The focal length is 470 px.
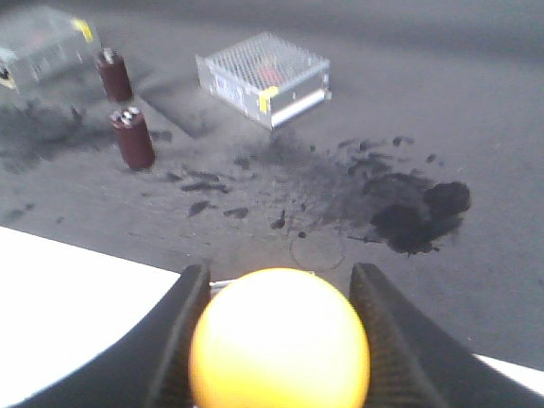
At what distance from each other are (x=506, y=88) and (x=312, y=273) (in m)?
0.36

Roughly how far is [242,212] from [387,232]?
0.408ft

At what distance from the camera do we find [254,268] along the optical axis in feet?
1.19

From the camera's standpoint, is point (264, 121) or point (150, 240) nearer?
point (150, 240)

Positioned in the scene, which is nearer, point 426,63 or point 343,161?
point 343,161

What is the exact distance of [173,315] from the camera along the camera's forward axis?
0.09 meters

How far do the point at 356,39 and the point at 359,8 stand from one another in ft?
0.38

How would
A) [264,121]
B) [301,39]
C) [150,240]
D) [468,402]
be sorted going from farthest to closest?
[301,39] > [264,121] > [150,240] > [468,402]

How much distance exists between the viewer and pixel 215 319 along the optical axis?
0.12m

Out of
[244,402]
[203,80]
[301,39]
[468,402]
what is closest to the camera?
[468,402]

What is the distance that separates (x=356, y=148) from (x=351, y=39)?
25.7cm

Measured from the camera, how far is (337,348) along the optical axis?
0.10 metres

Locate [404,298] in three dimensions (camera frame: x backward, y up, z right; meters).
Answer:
(-0.097, -0.020, 0.027)

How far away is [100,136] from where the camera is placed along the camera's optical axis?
19.53 inches

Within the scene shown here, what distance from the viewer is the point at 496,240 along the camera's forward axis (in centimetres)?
37.7

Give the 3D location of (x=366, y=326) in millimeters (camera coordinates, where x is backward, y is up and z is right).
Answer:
(-103, -27, 21)

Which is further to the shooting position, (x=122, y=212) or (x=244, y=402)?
(x=122, y=212)

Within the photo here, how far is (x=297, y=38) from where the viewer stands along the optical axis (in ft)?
2.16

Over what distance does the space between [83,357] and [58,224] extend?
0.15 meters

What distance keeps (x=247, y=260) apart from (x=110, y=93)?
0.29 m

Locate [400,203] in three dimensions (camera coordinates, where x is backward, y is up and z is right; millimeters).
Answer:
(-411, 0, 114)

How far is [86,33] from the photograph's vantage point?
61.0 cm

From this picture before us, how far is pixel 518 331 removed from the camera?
32.0 cm
